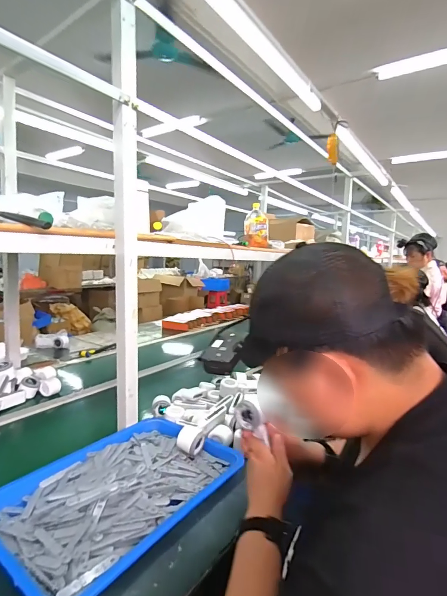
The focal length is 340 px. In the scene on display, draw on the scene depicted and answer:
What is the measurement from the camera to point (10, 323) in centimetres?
136.9

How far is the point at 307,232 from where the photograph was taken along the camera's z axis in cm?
262.7

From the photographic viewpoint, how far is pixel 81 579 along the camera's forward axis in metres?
0.52

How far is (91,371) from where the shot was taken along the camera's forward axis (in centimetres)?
167.0

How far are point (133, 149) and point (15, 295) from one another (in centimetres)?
86.6

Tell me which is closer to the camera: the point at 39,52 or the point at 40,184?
the point at 39,52

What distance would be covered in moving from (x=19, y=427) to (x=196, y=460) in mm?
950

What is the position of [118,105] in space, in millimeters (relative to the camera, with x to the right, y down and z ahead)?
(-259, -478, 849)

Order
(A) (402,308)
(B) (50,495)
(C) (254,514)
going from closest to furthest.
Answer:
(A) (402,308) < (C) (254,514) < (B) (50,495)

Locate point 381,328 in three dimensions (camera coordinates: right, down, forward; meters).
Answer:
(0.180, 0.035, 0.392)

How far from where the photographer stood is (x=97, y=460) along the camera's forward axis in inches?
30.40

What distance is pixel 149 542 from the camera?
22.75 inches

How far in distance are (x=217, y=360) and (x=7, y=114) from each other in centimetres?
136.6

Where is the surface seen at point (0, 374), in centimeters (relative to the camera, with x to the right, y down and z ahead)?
(-75.1, 25.8, 115.3)

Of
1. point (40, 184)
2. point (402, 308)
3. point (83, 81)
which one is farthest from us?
point (40, 184)

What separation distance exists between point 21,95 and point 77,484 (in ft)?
4.70

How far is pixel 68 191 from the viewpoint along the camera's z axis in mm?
1495

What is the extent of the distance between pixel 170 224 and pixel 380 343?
103.4cm

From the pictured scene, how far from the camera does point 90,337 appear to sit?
1991mm

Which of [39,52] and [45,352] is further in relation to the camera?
[45,352]

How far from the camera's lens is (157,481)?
0.72 metres

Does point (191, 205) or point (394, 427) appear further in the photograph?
point (191, 205)

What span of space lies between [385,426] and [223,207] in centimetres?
112.0
